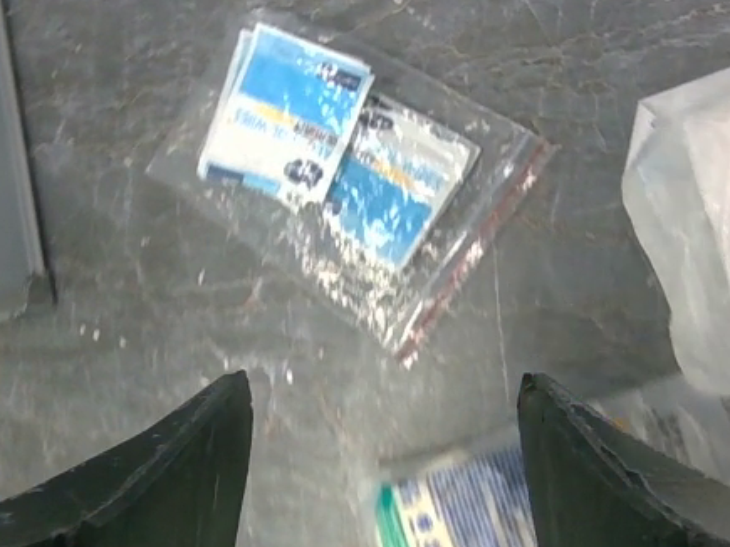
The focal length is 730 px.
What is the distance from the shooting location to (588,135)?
0.778ft

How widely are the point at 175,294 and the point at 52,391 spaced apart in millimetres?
74

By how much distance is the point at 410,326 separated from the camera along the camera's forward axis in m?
0.26

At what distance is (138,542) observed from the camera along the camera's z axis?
3.24 inches

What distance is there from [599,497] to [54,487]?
68mm

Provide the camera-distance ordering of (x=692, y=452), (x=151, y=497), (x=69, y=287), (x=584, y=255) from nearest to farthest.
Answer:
1. (x=151, y=497)
2. (x=692, y=452)
3. (x=584, y=255)
4. (x=69, y=287)

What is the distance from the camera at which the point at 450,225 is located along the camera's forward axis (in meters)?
0.25

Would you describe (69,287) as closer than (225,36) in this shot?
No

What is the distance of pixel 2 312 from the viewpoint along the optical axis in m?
0.29

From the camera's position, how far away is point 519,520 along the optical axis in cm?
22.6

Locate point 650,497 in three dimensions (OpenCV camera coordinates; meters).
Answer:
(0.033, 0.026, 0.081)

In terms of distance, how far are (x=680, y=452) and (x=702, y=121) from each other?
0.10 meters

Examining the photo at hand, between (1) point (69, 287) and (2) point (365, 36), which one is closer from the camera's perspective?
(2) point (365, 36)

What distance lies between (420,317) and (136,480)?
17.3 cm

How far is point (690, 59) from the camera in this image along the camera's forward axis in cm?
22.7

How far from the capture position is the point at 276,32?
261 mm

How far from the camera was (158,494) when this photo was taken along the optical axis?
3.52 inches

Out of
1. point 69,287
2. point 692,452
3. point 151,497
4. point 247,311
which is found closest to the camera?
point 151,497

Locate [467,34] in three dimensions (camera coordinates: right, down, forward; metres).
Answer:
(0.036, -0.082, 0.252)

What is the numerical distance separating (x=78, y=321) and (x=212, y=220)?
0.08 meters

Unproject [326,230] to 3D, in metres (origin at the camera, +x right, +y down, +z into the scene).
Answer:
(-0.014, -0.015, 0.266)

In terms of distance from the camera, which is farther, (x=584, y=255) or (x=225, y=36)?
(x=225, y=36)

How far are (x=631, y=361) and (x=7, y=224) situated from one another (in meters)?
0.24
